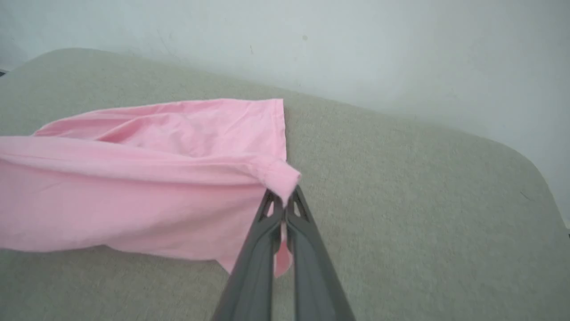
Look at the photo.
Q1. What depth would a depth sensor at the camera report for pixel <151, 50>? Reply in plain English.
A1. Estimated at 0.604 metres.

Q2. Which one's further back, pixel <356, 56> or pixel <352, 243>? Reply in plain English.
A2. That's pixel <356, 56>.

Q3. How much distance lies between pixel <151, 50> and pixel <356, 56>, point to point? Reply in plain English.
A3. That's roughly 0.552 metres.

Q4. Quick sanity check: pixel <499, 286> more than 0.4 metres out from the camera? Reply YES or NO.
A4. NO

Q5. I'm trying to figure out if pixel <107, 96> or pixel <80, 129> is closer to the camera. Which? Reply in plain English.
A5. I'd say pixel <80, 129>.

Q6. What is the depth value of pixel <520, 109>? Reply in plain English.
A6. Somewhere near 0.392 metres.

Q7. Length of the straight line joining pixel <499, 286> and pixel <80, 129>? Reply in plain English.
A7. That's roughly 0.508 metres.

